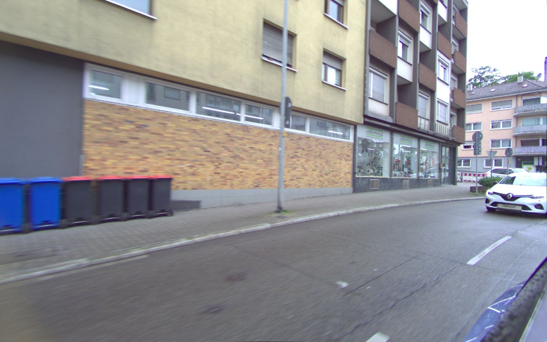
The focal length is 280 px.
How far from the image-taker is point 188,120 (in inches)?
333

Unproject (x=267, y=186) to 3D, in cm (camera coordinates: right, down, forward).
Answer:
(-9, 67, 1047)

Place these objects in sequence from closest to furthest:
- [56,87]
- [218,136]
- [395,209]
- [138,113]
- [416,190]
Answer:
1. [56,87]
2. [138,113]
3. [218,136]
4. [395,209]
5. [416,190]

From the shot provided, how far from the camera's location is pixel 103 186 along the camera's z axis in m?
6.45

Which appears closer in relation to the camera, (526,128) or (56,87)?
(56,87)

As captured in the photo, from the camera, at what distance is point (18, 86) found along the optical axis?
600 centimetres

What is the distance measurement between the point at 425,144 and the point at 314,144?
11.9 metres

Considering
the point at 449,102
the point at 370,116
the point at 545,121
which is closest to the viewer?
the point at 370,116

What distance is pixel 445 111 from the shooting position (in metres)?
21.0

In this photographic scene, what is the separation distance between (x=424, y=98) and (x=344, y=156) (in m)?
9.80

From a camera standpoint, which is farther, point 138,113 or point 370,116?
point 370,116

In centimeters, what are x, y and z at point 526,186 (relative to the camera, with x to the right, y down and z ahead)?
(856, 60, 941)

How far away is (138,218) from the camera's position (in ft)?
23.3

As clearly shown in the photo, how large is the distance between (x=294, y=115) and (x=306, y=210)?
5.18 m

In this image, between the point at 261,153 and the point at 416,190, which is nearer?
the point at 261,153

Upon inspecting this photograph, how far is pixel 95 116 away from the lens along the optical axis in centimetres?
687

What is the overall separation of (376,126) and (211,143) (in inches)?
401

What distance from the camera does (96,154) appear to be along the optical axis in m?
6.92

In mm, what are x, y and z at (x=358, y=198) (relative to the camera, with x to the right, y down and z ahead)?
(3697, 1235, 11813)

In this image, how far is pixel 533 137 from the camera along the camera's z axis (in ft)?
126

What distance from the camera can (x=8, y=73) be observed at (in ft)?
19.4

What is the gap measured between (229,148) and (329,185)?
5.51 meters

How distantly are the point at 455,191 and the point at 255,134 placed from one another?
13166 millimetres
